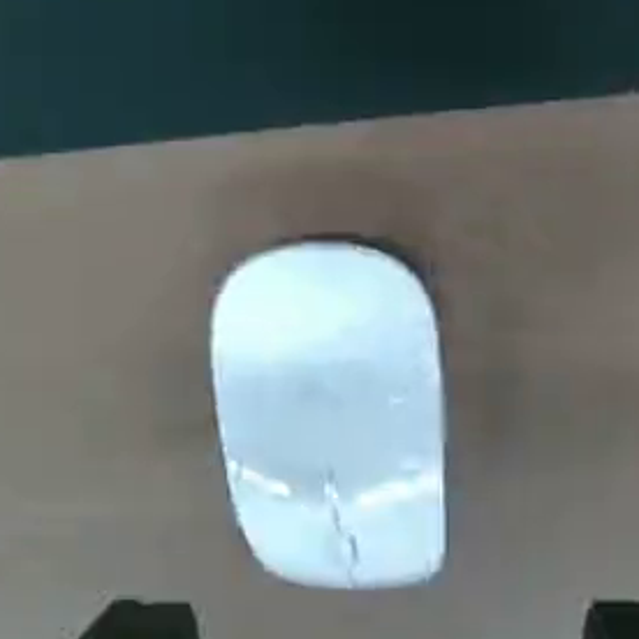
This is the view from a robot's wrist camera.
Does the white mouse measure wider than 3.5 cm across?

Yes.

